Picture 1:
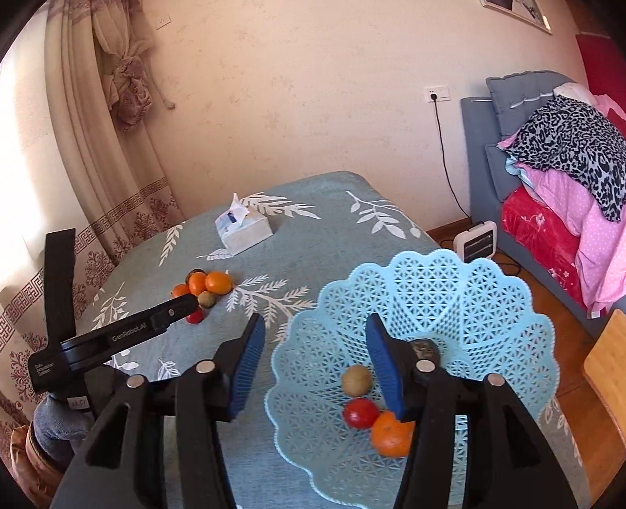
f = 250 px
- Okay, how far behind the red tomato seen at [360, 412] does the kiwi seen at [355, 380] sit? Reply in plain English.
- Depth difference is 26 millimetres.
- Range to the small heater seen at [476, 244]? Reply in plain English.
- Approximately 1118 millimetres.
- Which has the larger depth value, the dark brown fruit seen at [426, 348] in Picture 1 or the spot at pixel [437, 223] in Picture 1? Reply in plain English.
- The spot at pixel [437, 223] in Picture 1 is more distant.
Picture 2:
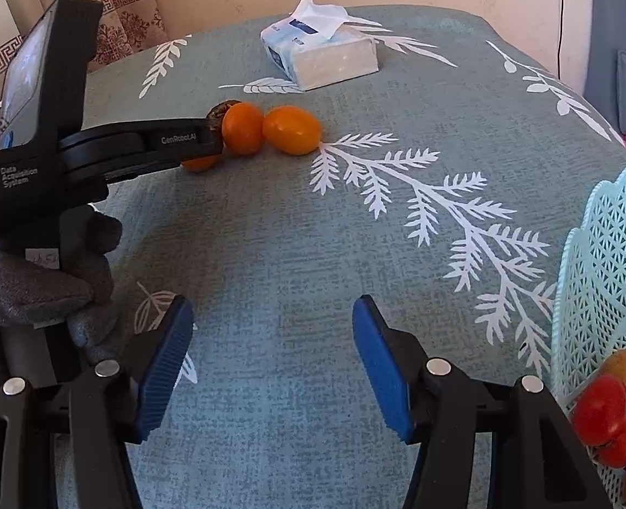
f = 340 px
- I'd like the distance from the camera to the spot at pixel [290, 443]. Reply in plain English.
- Roughly 129 millimetres.
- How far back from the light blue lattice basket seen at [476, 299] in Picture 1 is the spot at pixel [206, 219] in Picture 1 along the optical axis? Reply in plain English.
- The gap is 436 millimetres.
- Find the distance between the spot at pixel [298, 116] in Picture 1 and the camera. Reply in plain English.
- It's about 1077 millimetres away.
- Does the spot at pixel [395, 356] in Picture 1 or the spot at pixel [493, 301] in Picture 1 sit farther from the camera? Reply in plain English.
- The spot at pixel [493, 301] in Picture 1, I'd say.
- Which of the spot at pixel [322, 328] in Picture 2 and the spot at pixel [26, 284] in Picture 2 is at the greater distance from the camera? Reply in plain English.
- Probably the spot at pixel [322, 328] in Picture 2.
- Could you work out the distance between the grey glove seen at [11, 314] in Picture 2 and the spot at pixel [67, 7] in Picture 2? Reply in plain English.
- Close to 143 millimetres.
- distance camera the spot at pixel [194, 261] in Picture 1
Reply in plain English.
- It's 483 millimetres away.
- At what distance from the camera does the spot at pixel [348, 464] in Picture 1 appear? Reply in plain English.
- Roughly 123 millimetres.
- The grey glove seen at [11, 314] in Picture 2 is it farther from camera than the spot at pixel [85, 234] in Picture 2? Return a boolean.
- false
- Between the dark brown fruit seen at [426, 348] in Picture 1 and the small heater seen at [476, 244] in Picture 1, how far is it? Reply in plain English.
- Around 1237 millimetres.
